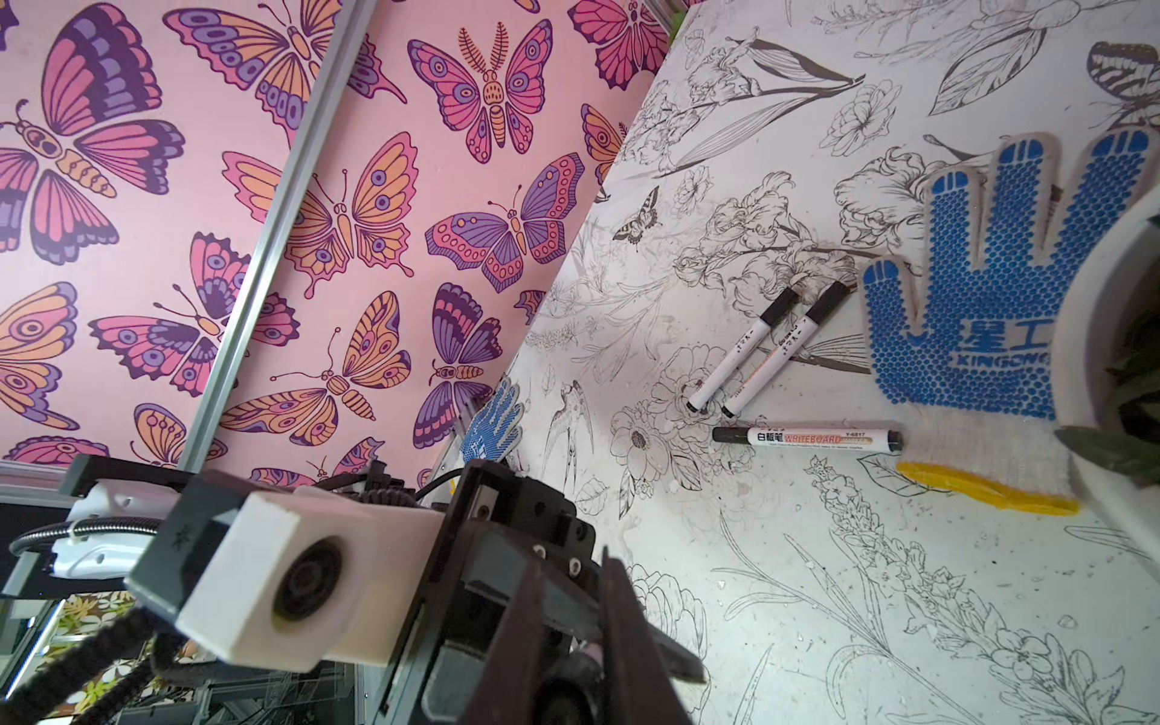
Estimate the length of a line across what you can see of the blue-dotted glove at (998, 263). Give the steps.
True size: about 22.2 cm
Endpoints: (947, 486), (1028, 135)
Size in pixels = sqrt((1028 - 947)^2 + (486 - 135)^2) = 360 px
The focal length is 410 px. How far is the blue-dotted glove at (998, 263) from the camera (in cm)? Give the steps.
Distance = focal length * true size / size in pixels = 410 * 22.2 / 360 = 25.3 cm
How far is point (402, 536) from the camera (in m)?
0.152
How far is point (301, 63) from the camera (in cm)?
51.5
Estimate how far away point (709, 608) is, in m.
0.344
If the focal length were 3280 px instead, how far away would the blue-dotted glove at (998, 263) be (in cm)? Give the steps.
Distance = focal length * true size / size in pixels = 3280 * 22.2 / 360 = 202.3 cm
